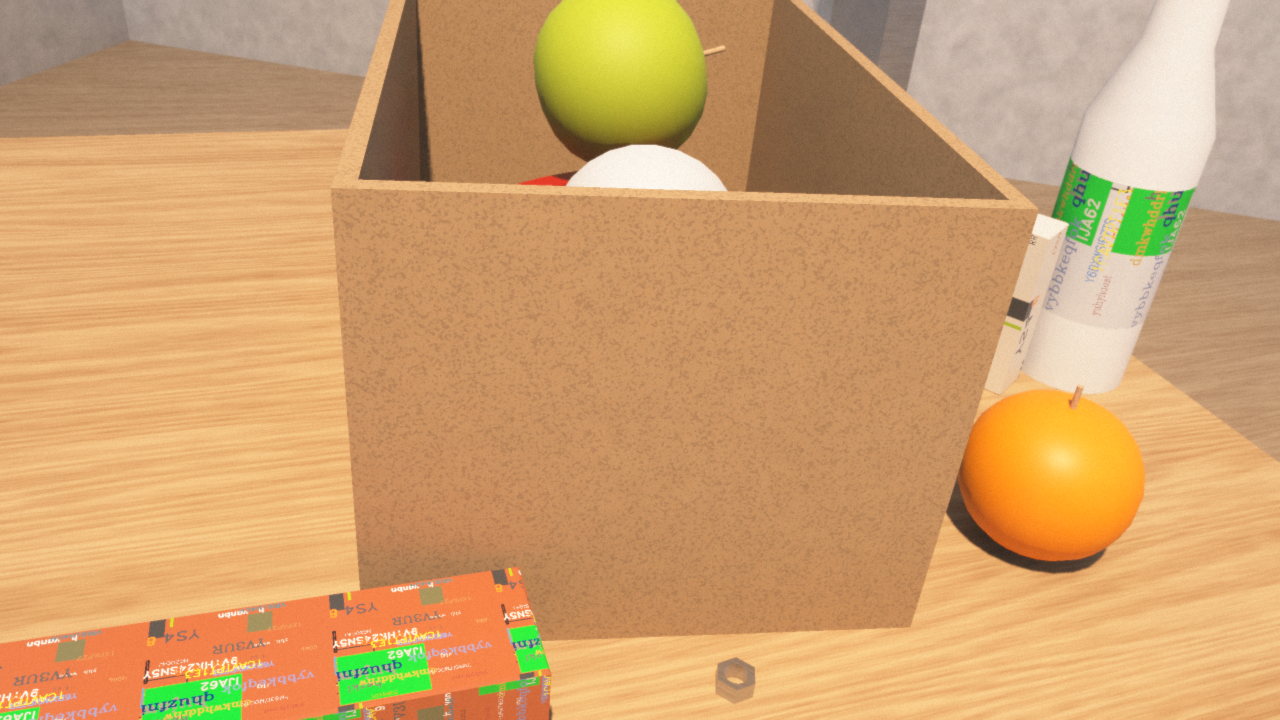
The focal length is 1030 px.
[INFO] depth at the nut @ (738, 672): 35.9 cm
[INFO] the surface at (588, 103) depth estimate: 42.2 cm
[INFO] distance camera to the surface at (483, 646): 31.2 cm
